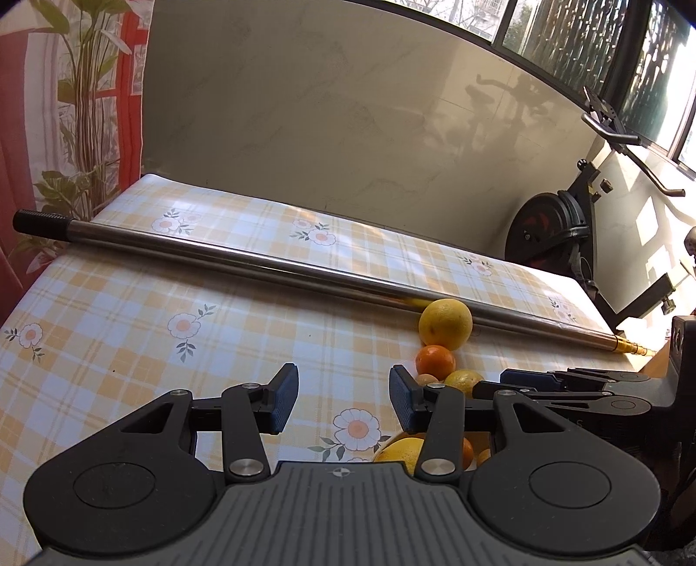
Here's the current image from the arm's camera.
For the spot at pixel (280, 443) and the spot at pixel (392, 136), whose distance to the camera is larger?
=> the spot at pixel (392, 136)
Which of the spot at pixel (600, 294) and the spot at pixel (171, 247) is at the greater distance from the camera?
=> the spot at pixel (600, 294)
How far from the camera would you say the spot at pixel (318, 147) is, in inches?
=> 52.4 in
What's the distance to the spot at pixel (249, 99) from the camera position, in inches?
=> 46.4 in
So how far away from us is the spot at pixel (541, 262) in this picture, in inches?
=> 46.3 in
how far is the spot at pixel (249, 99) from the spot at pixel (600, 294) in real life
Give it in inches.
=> 61.5 in
